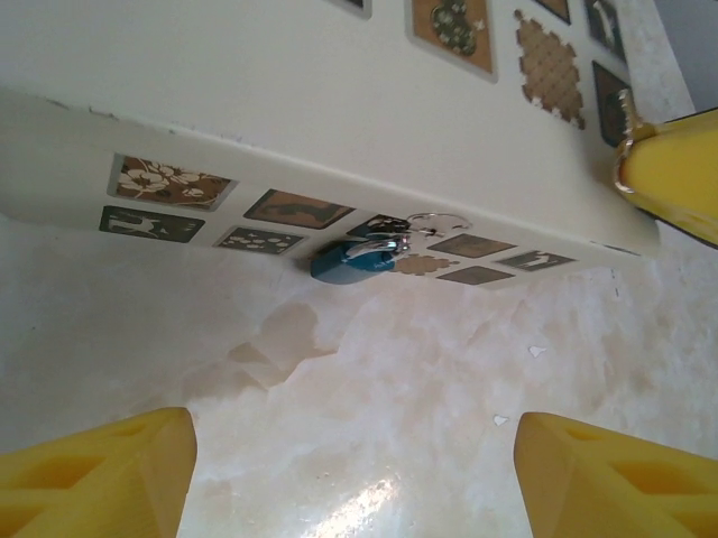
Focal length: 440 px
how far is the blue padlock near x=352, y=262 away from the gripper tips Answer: Roughly 3.1in.
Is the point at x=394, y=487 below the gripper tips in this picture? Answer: Yes.
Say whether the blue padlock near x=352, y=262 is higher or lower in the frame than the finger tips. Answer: Higher.
